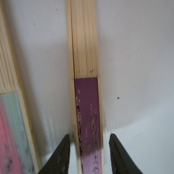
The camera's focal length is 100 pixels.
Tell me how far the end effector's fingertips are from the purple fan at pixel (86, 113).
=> approximately 2.8 cm
